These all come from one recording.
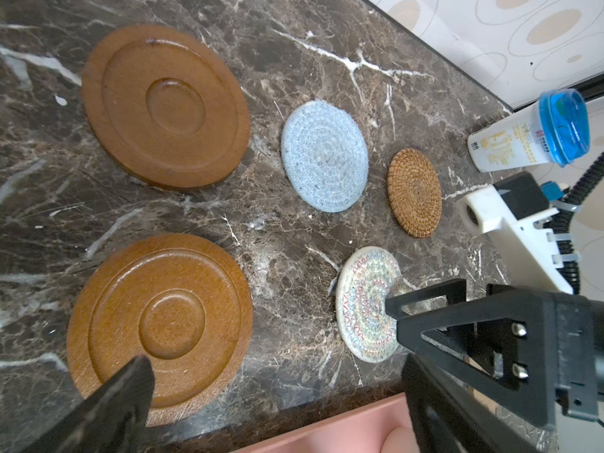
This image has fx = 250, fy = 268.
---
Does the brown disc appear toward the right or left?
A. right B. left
B. left
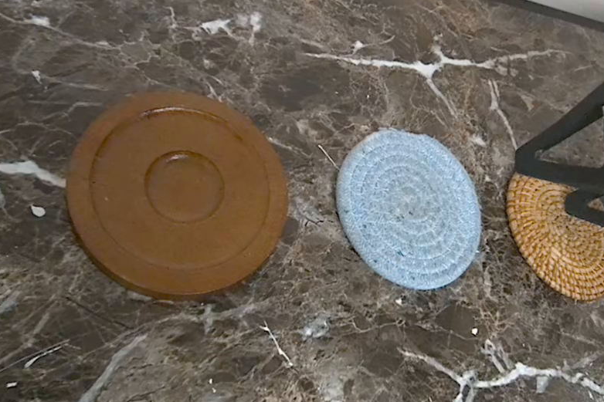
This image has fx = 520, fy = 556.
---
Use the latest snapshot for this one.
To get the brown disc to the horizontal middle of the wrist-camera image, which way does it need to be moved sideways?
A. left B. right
A. left
